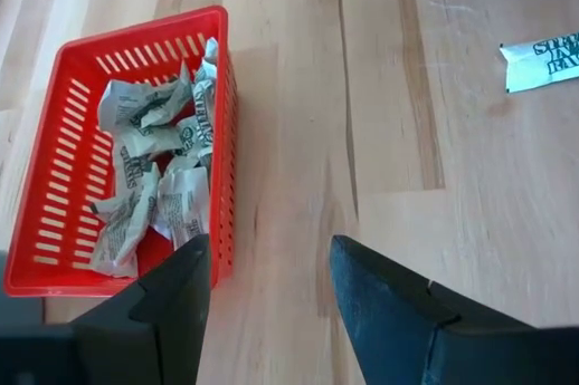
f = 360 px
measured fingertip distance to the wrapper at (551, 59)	18 cm
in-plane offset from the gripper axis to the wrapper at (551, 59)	14 cm right; 5 cm up
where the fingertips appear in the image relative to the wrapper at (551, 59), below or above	below
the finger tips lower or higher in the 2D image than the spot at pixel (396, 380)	higher
